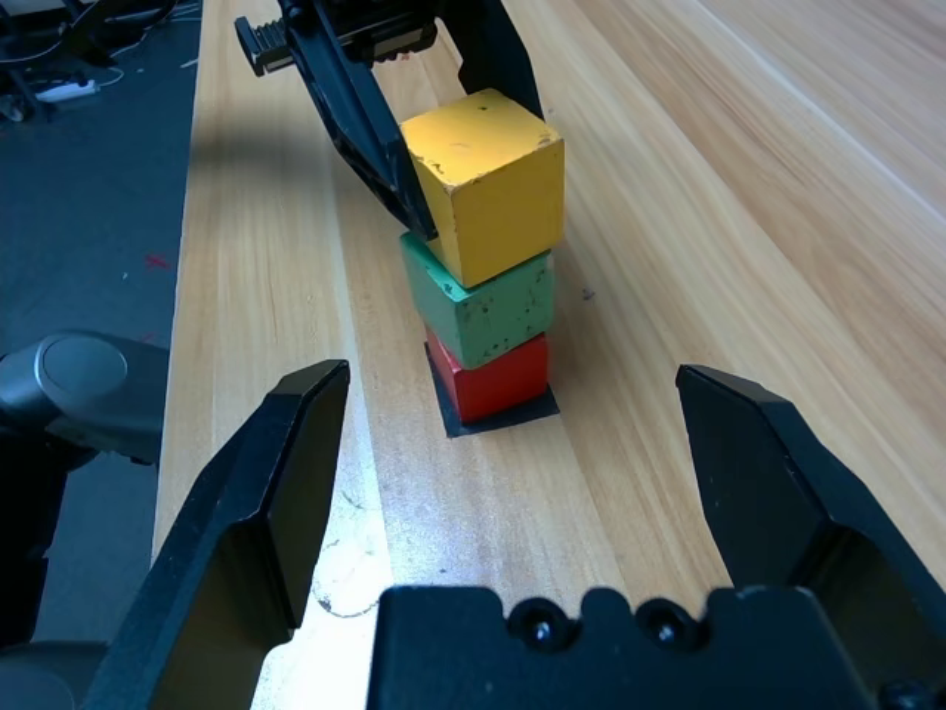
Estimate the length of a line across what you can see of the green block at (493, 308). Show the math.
Physical span: about 5.4 cm
Edge pixels: (412, 297), (551, 317)
Span in the image = sqrt((551 - 412)^2 + (317 - 297)^2) = 140 px
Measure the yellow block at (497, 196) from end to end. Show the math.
Physical span: about 5.6 cm
Edge pixels: (459, 101), (523, 260)
Span in the image = sqrt((523 - 459)^2 + (260 - 101)^2) = 171 px
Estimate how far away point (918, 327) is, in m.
0.255
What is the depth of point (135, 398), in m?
0.450
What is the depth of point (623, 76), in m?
0.411
